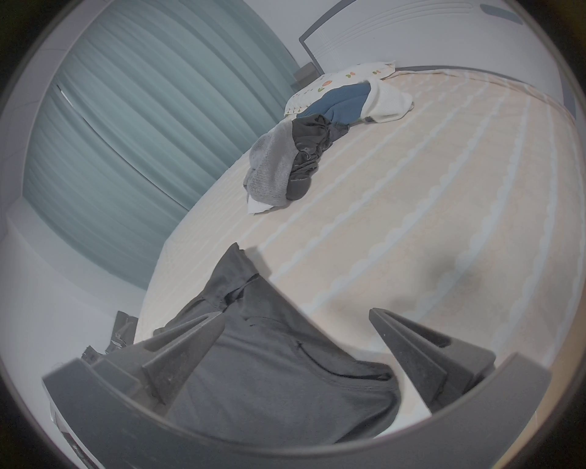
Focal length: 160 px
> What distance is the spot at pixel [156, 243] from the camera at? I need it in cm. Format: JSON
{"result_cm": 147.8}
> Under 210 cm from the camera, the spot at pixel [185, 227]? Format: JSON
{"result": true}
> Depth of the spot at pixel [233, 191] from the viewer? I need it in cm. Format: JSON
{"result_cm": 61.3}
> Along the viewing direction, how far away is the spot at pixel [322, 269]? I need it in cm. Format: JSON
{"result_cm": 20.1}
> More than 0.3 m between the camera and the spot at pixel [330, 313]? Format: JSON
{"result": false}
